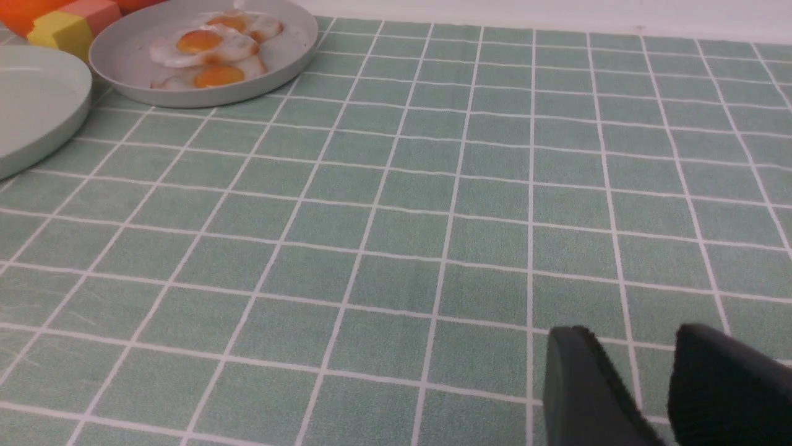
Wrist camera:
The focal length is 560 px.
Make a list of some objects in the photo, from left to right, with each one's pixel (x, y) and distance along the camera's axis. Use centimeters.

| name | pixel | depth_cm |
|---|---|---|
| white plate | [45, 92] | 44.3 |
| yellow pink sponge block | [71, 33] | 46.9 |
| white plate | [119, 54] | 47.8 |
| fried egg | [206, 44] | 47.1 |
| fried egg | [251, 67] | 45.9 |
| fried egg | [262, 28] | 51.3 |

